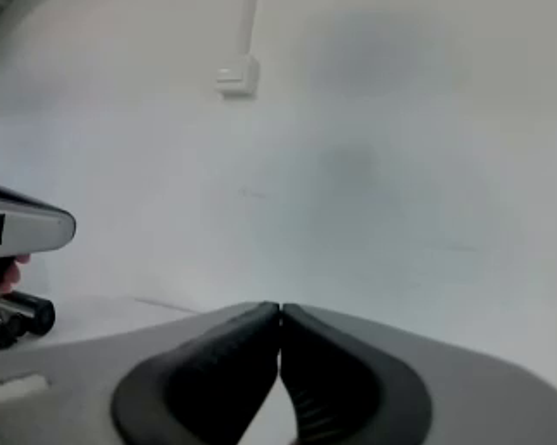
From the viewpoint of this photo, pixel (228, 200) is 23 inches away.
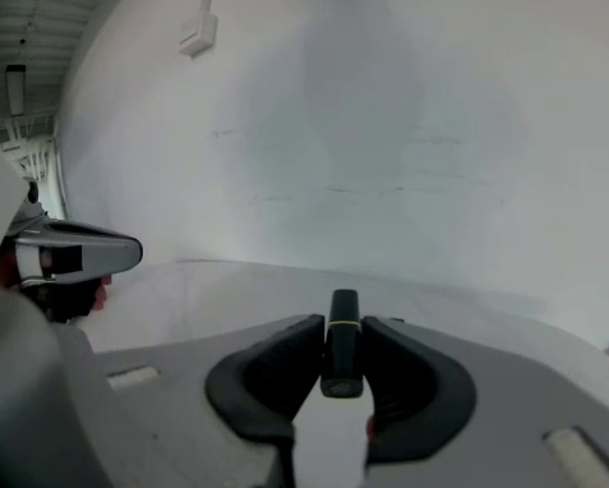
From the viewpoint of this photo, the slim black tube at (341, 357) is 4 inches away.
